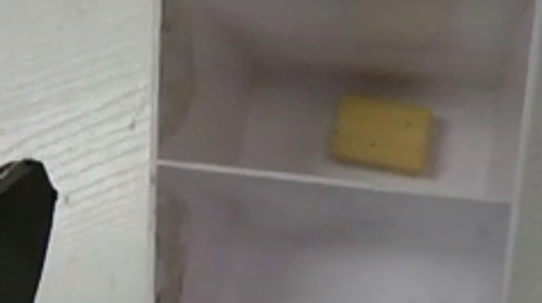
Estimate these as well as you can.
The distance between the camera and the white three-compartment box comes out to 307 mm.
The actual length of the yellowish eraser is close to 32 mm.
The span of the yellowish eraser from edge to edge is 22 mm.
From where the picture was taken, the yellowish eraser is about 304 mm away.
